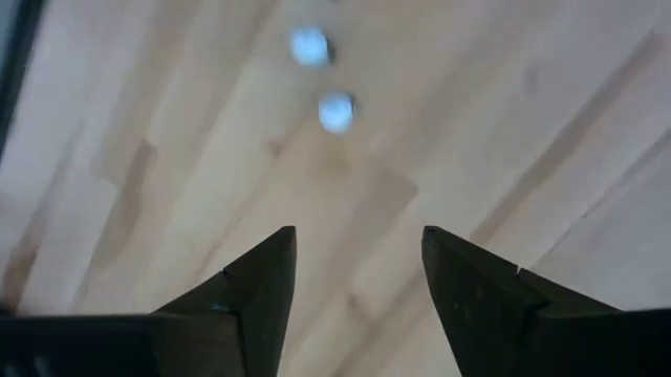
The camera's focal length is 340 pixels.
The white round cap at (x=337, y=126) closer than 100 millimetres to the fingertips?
yep
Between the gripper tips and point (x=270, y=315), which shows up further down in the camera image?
point (x=270, y=315)
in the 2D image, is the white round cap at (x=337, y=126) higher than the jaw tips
yep
